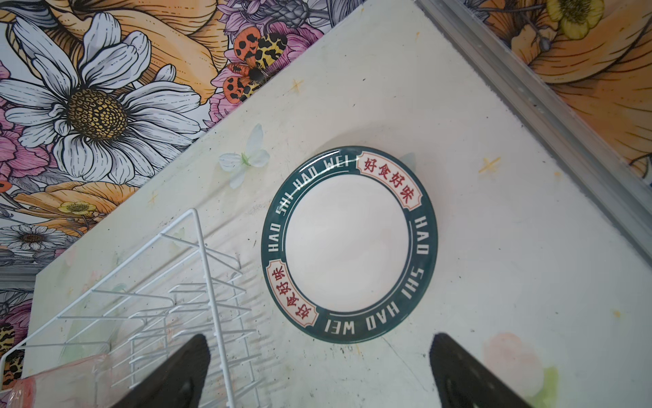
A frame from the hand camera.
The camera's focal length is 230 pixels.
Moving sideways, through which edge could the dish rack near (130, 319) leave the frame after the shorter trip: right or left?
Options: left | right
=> left
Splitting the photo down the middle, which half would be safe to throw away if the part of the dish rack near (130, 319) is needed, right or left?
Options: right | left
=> right
